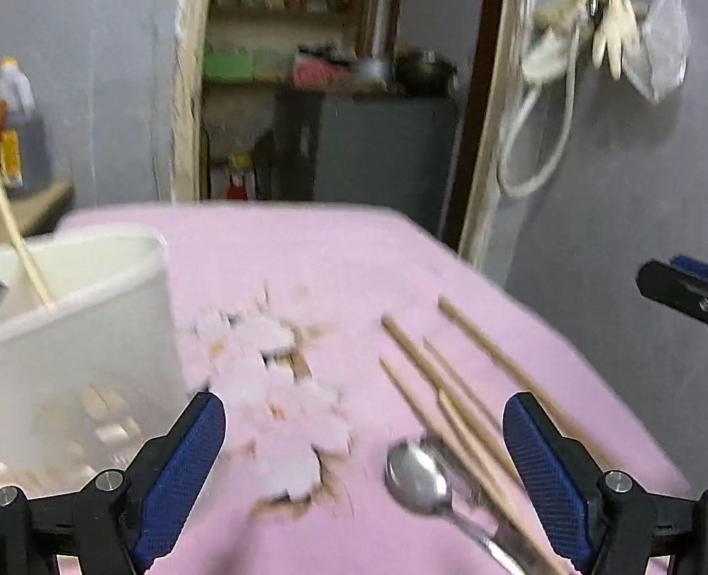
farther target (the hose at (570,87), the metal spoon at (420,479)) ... hose
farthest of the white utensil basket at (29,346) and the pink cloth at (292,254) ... pink cloth
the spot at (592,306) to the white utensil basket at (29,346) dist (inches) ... 37.8
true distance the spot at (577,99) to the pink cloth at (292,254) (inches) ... 31.2
